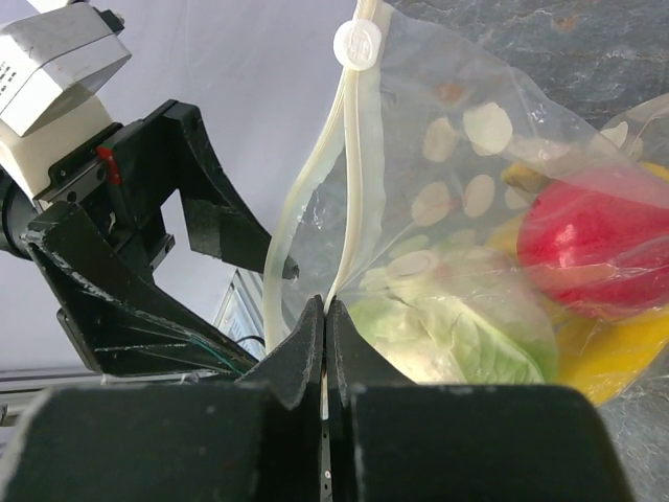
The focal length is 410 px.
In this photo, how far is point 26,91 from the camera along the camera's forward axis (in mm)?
149

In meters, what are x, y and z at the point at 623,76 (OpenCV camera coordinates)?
(0.210, -0.126, 0.292)

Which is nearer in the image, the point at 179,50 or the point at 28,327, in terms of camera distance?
the point at 179,50

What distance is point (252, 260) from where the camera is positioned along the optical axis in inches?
10.44

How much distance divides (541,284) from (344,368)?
0.703 feet

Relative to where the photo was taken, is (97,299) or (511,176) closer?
(97,299)

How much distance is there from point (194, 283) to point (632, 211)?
66.1 centimetres

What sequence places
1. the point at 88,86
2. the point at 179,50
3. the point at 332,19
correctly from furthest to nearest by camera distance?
1. the point at 332,19
2. the point at 179,50
3. the point at 88,86

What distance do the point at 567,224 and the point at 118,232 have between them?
10.33 inches

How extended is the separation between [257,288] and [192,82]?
32.6 cm

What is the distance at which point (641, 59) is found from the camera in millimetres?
285

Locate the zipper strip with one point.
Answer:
(350, 209)

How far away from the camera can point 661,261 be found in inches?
9.38

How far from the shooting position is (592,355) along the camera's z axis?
9.86 inches

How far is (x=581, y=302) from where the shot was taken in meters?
0.25

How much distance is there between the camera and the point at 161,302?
0.19 metres

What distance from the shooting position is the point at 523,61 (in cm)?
35.5

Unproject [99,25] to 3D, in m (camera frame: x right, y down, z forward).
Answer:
(-0.091, -0.088, 0.157)
